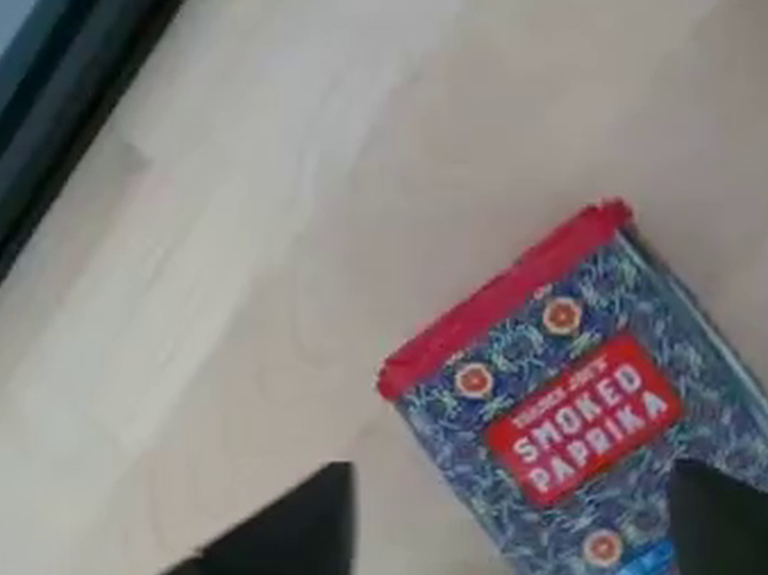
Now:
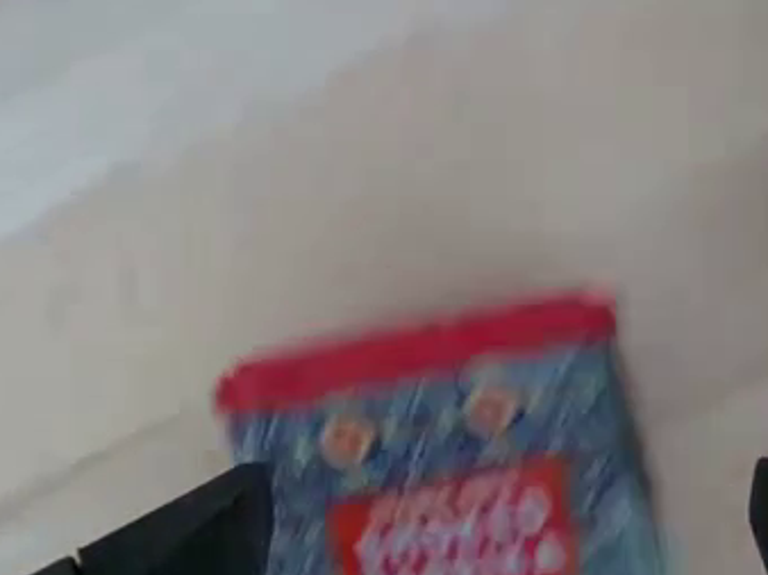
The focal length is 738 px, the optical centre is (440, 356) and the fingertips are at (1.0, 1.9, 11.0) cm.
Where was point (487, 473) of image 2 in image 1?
[582, 360]
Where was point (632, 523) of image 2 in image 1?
[709, 354]
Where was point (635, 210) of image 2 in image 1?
[630, 112]
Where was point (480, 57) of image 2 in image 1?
[465, 65]
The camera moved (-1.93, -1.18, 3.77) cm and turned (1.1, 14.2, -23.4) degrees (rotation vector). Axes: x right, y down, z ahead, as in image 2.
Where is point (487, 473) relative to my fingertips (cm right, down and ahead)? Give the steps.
In image 1: (582, 360)
Lens distortion: small
Corrected for the turn = (582, 360) rotated by (-1.1, -14.2, 23.4) degrees = (386, 392)
Disparity in x = 386 - 487 = -101 px
Pixels from centre = 386 - 440 = -54 px
Depth = (focal length · move right - pixels from centre · move ahead) / disparity = (738 · (-1.93) - (-54) · 3.77) / (-101) = (-1424.34 - (-203.58)) / (-101) = -1220.76 / (-101) = 12.1 cm
Right of the camera = (x - centre x) · depth / focal length = (487 - 440) · 12.1 / 738 = 0.8 cm
Down from the camera = (y - centre y) · depth / focal length = (473 - 356) · 12.1 / 738 = 1.9 cm
From the fingertips = (right, down, depth) - fingertips = (0.8, 1.9, 12.1) - (1.0, 1.9, 11.0) = (-0.2, 0.0, 1.1) cm
Is that point where the fingertips would close? maybe
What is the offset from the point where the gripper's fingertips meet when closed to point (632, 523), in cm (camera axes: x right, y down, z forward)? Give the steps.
In image 1: (709, 354)
Lens distortion: small
Corrected for the turn = (709, 354) rotated by (-1.1, -14.2, 23.4) degrees = (498, 433)
Disparity in x = 498 - 632 = -134 px
Pixels from centre = 498 - 440 = 58 px
Depth = (focal length · move right - pixels from centre · move ahead) / disparity = (738 · (-1.93) - 58 · 3.77) / (-134) = (-1424.34 - 218.66) / (-134) = -1643 / (-134) = 12.3 cm
Right of the camera = (x - centre x) · depth / focal length = (632 - 440) · 12.3 / 738 = 3.2 cm
Down from the camera = (y - centre y) · depth / focal length = (523 - 356) · 12.3 / 738 = 2.8 cm
From the fingertips = (right, down, depth) - fingertips = (3.2, 2.8, 12.3) - (1.0, 1.9, 11.0) = (2.2, 0.9, 1.3) cm
Is that point where the fingertips would close? maybe
